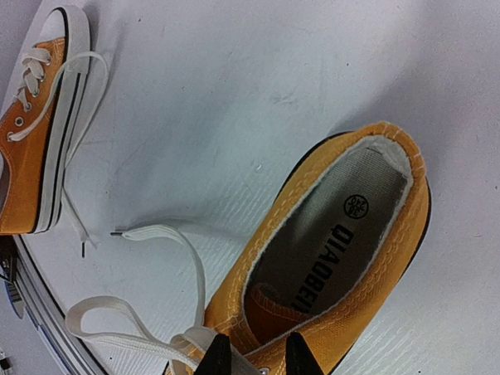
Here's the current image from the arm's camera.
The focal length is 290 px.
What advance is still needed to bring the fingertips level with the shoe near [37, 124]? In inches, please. 6.2
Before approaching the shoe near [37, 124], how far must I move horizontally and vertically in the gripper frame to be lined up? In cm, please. left by 21.1 / up by 5.9
